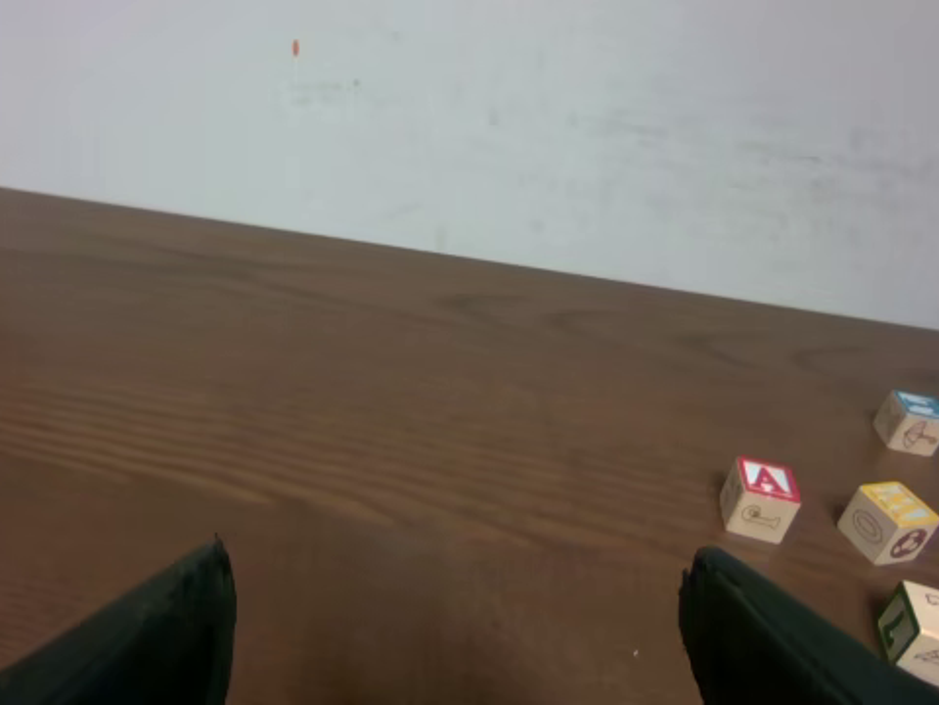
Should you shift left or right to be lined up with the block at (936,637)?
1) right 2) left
1)
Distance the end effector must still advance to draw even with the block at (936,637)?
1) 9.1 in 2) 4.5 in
2)
